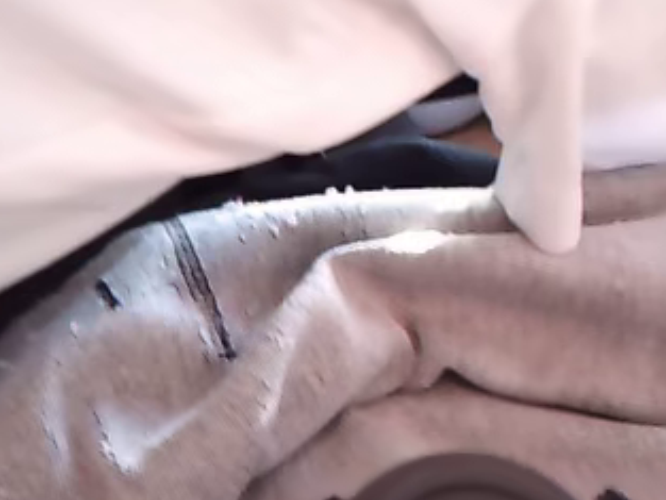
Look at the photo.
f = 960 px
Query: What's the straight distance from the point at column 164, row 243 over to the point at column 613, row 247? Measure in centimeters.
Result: ~14.9 centimeters
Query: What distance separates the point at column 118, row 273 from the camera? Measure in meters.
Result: Its depth is about 0.315 meters.
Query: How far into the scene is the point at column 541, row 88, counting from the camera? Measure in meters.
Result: Approximately 0.269 meters.
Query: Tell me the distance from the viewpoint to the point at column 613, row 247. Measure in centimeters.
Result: Its depth is about 31.7 centimeters.
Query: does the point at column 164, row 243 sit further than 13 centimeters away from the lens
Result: Yes.
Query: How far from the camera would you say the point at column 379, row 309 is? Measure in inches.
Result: The camera is 12.5 inches from the point at column 379, row 309.
